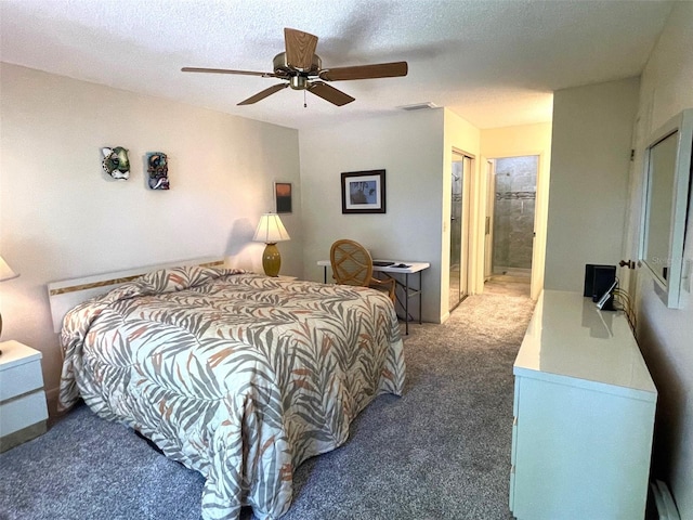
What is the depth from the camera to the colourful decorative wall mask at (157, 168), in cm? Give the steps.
Edges: (156, 151), (158, 190)
Physical span across the line of sight ~ 32.9 cm
Span in pixels = sqrt((158 - 156)**2 + (190 - 151)**2) = 39 px
Focal length ~ 380 px
Distance = focal length * physical span / span in pixels = 380 * 32.9 / 39 = 320.6 cm
